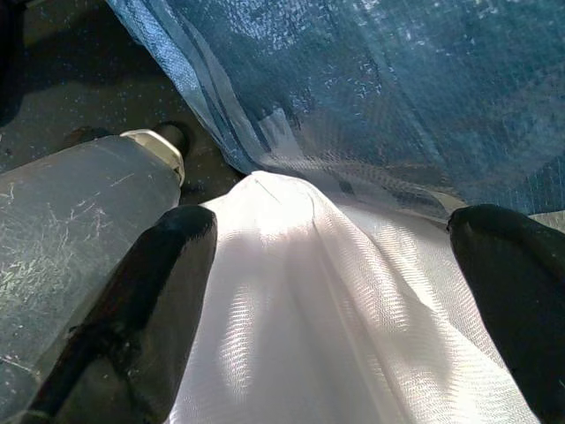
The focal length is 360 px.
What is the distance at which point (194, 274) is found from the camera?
80mm

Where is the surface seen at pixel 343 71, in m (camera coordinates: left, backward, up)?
(-0.025, -0.145, 0.055)

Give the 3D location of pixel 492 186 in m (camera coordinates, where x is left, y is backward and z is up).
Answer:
(-0.087, -0.147, 0.009)

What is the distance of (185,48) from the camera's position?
251 millimetres

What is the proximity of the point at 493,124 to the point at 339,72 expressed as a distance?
6.1 cm

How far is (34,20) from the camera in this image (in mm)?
556

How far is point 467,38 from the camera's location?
4.15 inches

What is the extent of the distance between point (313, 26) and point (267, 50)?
0.120 feet

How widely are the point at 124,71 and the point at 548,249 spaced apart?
623 mm

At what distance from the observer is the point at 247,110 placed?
236 mm

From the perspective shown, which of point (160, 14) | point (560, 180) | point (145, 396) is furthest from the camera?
point (160, 14)

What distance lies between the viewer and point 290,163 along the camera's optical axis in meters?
0.257

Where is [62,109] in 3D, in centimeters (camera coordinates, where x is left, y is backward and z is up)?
(35.7, -57.8, 15.9)

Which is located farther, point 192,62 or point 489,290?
point 192,62

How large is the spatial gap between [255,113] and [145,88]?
1.360 ft

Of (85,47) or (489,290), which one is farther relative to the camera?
(85,47)

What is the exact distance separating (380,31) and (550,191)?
0.086m

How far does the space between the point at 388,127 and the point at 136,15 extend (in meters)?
0.247

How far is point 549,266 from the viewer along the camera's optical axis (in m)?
0.067

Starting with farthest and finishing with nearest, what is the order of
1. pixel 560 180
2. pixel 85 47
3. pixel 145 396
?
1. pixel 85 47
2. pixel 560 180
3. pixel 145 396

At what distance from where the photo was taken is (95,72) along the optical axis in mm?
567

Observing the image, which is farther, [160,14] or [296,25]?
[160,14]

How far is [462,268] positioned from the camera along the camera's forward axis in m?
0.099
